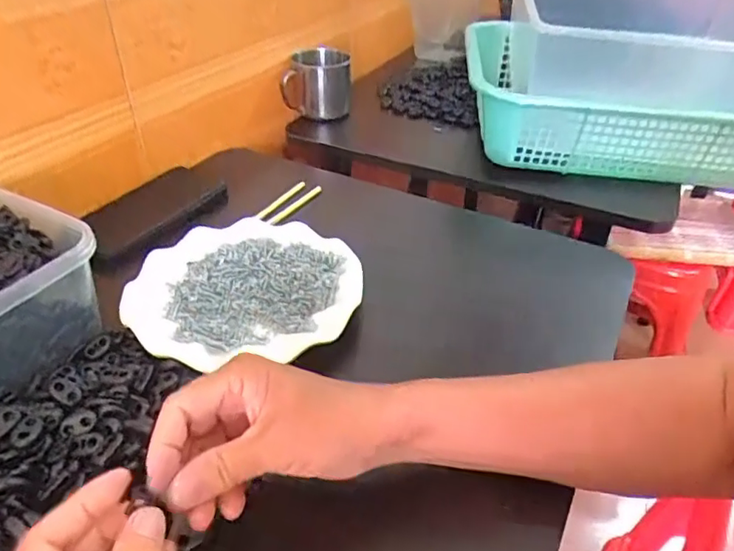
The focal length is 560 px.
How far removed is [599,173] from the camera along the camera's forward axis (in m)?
0.66

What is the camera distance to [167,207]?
0.67m

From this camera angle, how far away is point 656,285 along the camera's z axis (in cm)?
110.6

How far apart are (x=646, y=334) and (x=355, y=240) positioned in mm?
1163

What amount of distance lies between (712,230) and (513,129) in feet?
2.29

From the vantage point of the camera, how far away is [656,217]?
60.2 centimetres

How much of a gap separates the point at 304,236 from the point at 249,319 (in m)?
0.11

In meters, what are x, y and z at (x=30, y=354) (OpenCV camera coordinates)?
(-0.228, 0.053, 0.382)

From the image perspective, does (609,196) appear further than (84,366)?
Yes

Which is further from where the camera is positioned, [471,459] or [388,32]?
[388,32]

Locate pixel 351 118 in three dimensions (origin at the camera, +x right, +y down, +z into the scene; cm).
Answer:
(-2.3, -22.8, 81.9)

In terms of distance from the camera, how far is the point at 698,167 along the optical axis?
2.087 feet

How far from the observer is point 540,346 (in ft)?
1.75

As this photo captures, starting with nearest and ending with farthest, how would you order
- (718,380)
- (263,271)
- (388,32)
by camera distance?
(718,380) < (263,271) < (388,32)

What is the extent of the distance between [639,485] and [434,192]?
16.85 inches

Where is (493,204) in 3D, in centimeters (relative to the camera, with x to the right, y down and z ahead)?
(14.6, -8.1, 64.9)

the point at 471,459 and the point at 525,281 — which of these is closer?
the point at 471,459

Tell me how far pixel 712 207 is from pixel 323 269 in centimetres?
105.8

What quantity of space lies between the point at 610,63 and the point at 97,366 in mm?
831

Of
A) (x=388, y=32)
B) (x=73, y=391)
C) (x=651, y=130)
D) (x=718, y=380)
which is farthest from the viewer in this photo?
(x=388, y=32)

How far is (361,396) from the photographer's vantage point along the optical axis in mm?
297

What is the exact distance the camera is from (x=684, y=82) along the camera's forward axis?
3.243 ft

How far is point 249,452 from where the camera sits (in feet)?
0.91
